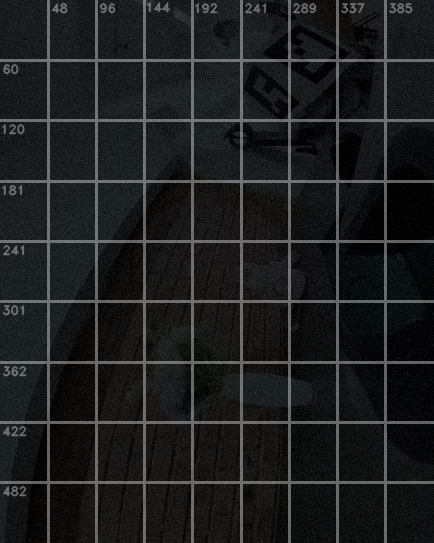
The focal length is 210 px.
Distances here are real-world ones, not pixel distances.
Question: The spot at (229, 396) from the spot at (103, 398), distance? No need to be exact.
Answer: 38 centimeters

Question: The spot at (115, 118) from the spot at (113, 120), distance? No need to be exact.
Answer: 2 centimeters

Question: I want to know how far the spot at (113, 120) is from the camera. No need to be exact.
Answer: 115 centimeters

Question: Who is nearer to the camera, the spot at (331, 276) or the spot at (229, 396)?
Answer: the spot at (331, 276)

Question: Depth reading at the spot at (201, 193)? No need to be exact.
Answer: 124 centimeters

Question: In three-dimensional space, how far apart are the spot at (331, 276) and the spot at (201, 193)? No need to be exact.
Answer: 106 centimeters

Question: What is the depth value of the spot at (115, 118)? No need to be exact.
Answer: 114 centimeters

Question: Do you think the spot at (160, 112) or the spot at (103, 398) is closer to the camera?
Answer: the spot at (103, 398)

